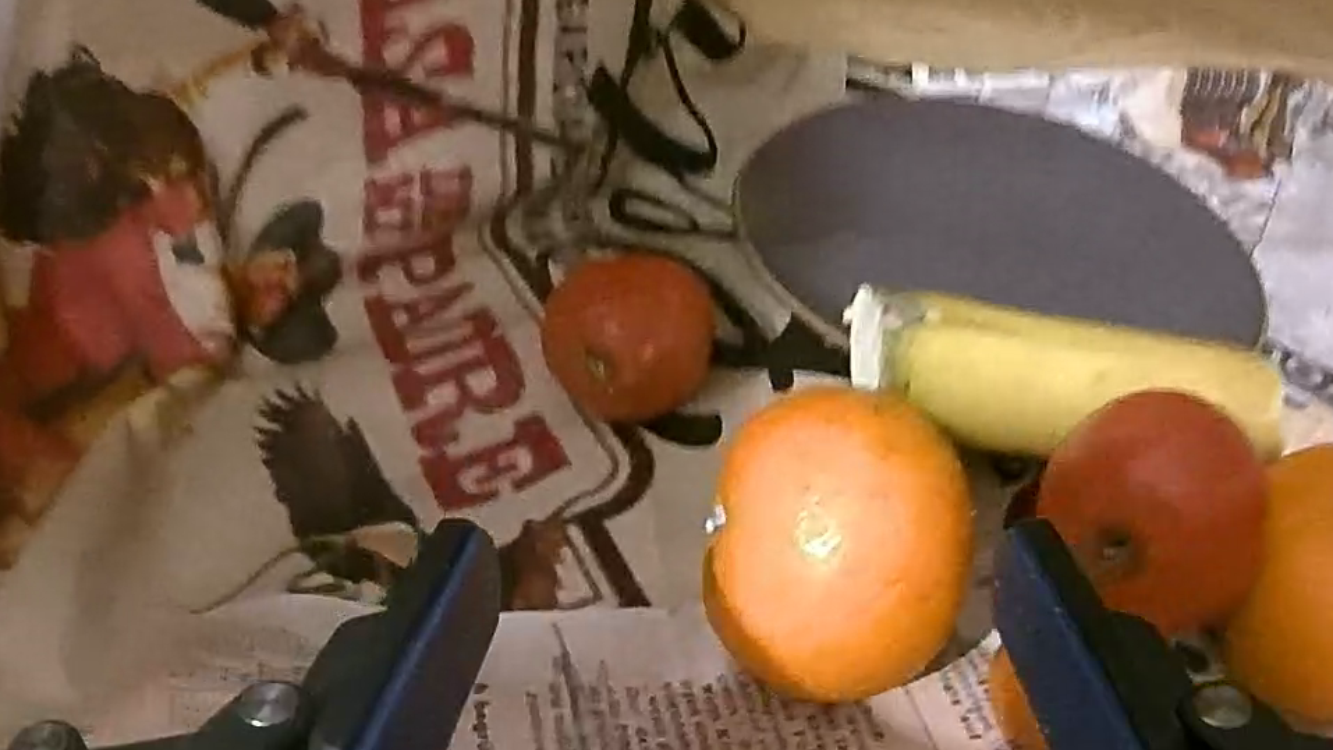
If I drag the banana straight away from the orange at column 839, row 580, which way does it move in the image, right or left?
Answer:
right
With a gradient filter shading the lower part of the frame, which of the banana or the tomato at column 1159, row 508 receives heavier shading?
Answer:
the tomato
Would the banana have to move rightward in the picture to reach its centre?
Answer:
no
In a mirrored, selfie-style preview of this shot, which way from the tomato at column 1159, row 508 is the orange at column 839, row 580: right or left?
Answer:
right
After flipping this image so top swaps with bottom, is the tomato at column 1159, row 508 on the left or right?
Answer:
right
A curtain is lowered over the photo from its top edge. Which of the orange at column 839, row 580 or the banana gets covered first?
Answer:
the banana
